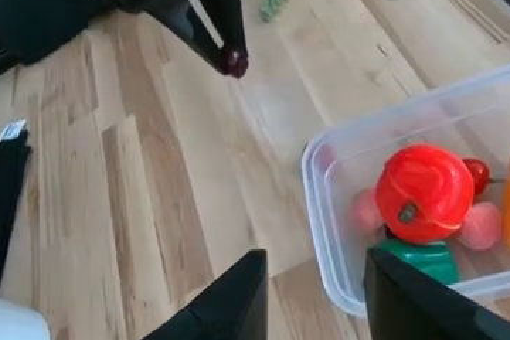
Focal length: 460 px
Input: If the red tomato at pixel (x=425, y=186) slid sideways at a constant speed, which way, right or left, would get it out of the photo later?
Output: Left
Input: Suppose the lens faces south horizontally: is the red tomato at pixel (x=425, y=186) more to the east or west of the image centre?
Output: West
